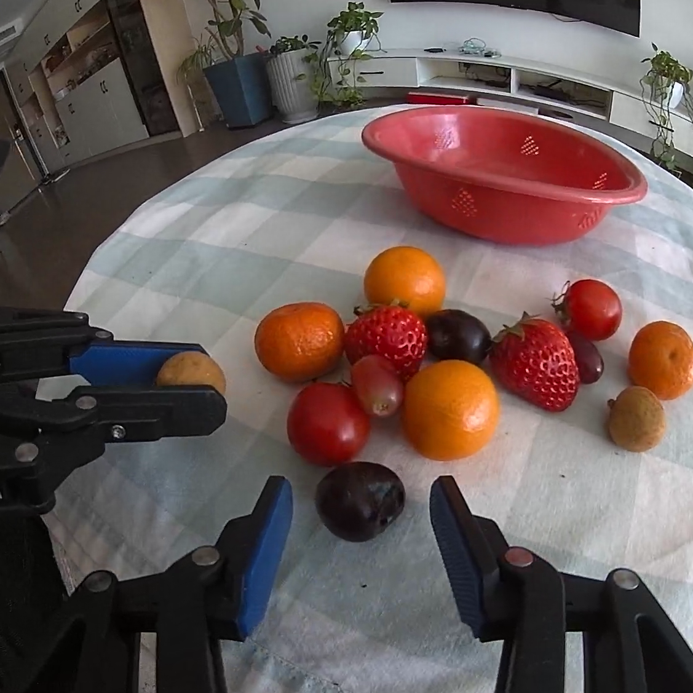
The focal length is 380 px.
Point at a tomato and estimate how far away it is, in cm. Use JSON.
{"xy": [327, 419], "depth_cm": 12.2}
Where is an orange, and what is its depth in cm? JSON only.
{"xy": [450, 414], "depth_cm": 12.0}
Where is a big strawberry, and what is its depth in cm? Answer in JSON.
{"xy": [532, 358], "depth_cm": 13.3}
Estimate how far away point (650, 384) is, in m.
0.133
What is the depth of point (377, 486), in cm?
10.9
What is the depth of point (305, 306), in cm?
15.0
